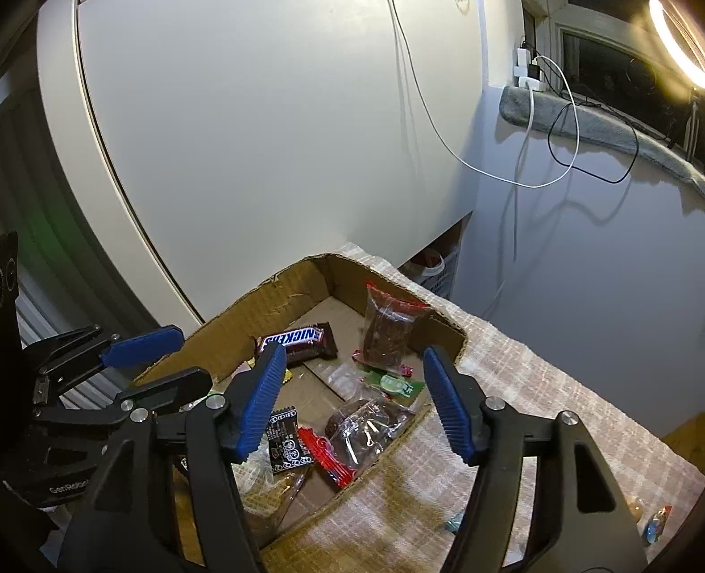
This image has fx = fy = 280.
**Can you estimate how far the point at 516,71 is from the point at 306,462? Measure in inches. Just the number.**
32

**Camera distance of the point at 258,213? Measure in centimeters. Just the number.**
27

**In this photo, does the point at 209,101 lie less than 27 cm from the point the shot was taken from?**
Yes.

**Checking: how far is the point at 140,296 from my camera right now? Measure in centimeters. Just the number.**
21

